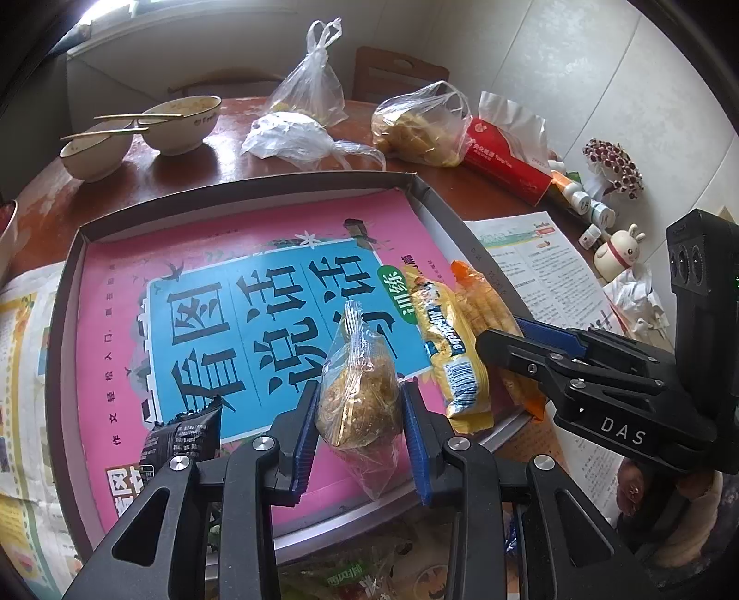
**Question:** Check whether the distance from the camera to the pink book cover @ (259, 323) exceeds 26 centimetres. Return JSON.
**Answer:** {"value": false}

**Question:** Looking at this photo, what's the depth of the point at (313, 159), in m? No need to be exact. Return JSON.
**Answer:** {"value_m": 0.26}

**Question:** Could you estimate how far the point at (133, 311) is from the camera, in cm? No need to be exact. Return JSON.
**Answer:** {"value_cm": 14}

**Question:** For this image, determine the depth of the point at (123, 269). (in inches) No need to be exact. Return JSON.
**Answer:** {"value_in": 6}

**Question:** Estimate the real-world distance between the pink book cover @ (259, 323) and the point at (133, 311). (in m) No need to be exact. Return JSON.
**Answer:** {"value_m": 0.09}

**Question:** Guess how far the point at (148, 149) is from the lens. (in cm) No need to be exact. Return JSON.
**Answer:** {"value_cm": 26}

